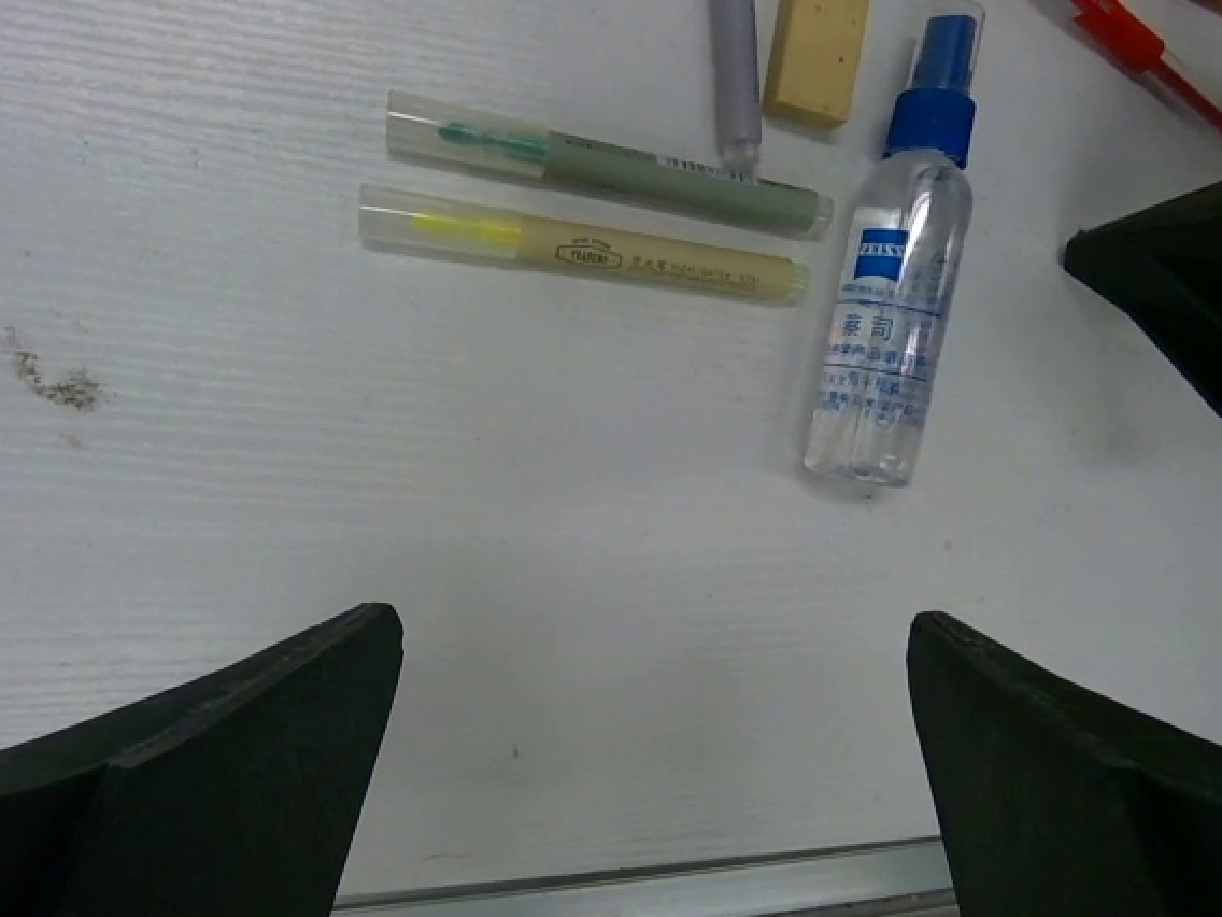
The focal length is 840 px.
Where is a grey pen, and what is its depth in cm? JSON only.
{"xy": [736, 74], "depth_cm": 22.0}
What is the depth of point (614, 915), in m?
0.27
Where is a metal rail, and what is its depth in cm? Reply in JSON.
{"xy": [646, 913], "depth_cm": 27.1}
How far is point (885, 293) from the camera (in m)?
0.22
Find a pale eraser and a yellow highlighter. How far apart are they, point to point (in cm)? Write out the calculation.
Pale eraser: pixel (818, 59), depth ≈ 22.1 cm
Yellow highlighter: pixel (584, 246), depth ≈ 21.5 cm
Offset in the image plane ≈ 8.0 cm
Depth offset = 22.1 - 21.5 = 0.6 cm
Straight-line distance = sqrt(offset in the image plane^2 + depth offset^2) = sqrt(8.0^2 + 0.6^2) = 8.0 cm
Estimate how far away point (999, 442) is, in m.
0.28
